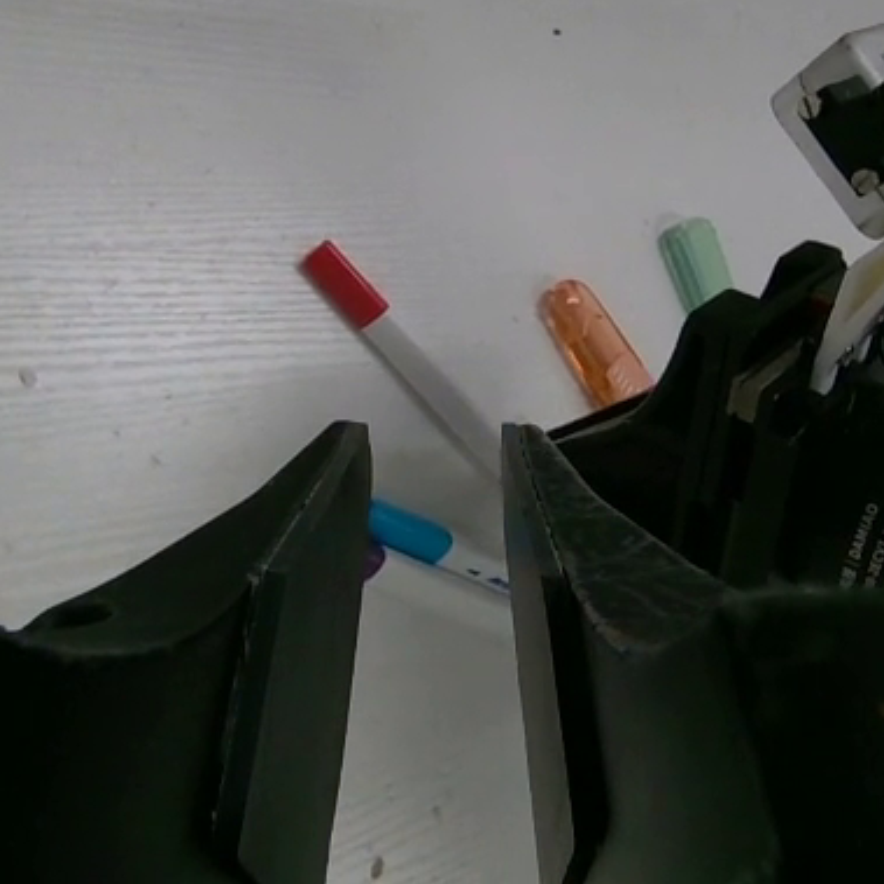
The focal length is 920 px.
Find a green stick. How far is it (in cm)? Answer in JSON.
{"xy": [698, 264], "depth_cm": 40.2}
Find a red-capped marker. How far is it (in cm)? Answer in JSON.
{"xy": [395, 339], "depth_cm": 31.4}
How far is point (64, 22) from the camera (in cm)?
27.3
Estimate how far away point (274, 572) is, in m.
0.085
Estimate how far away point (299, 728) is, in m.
0.088
